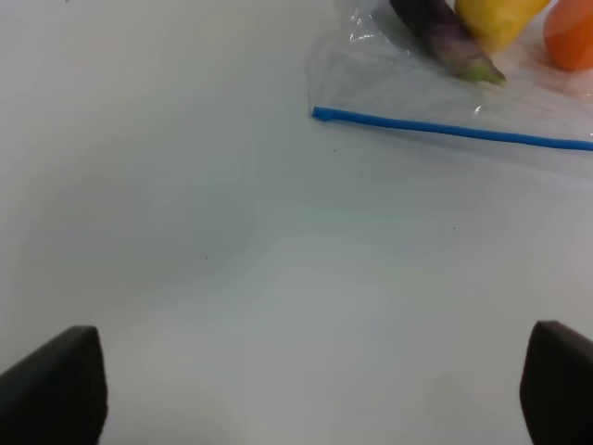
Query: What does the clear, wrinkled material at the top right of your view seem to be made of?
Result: Thin transparent plastic
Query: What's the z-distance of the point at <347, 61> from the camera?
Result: roughly 16.7 inches
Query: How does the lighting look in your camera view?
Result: Soft and slightly dim
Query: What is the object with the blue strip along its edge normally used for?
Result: It is normally used to store food or other small items.
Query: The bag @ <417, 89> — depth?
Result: roughly 15.9 inches
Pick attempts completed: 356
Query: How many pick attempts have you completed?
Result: 356 pick attempts
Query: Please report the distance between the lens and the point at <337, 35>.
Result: roughly 17.0 inches
